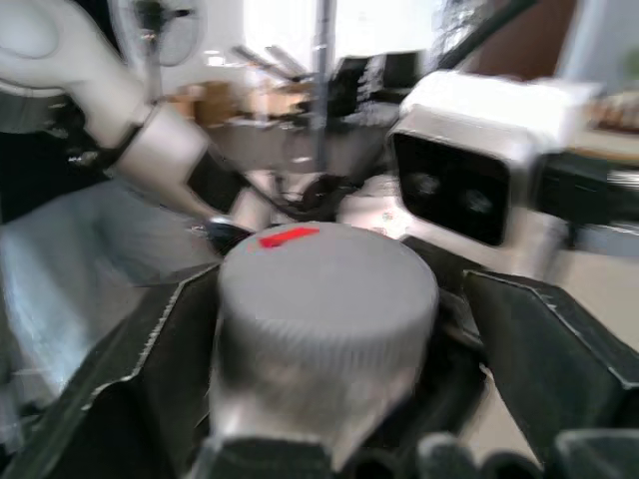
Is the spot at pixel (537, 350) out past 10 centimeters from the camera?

No.

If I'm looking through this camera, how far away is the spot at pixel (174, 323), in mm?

Approximately 70 millimeters.

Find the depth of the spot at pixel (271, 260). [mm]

Approximately 96 millimeters.

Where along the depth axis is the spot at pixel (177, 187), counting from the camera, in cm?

Approximately 26.4 centimeters.

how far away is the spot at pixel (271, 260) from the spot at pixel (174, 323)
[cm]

Approximately 3.1 centimeters.

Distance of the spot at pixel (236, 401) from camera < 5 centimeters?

No.

